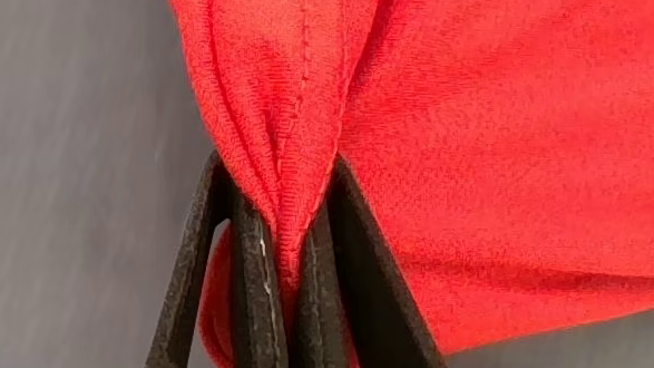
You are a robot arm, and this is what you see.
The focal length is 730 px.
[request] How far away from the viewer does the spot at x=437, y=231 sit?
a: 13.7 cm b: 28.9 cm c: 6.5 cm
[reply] a
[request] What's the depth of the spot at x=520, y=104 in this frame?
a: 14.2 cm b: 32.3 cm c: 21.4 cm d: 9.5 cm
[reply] a
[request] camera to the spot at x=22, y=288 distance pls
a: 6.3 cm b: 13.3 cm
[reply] b
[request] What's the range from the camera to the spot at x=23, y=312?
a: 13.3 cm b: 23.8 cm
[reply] a
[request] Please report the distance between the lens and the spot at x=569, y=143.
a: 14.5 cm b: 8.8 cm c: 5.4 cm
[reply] a
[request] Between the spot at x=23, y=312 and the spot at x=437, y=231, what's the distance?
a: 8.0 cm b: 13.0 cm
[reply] a
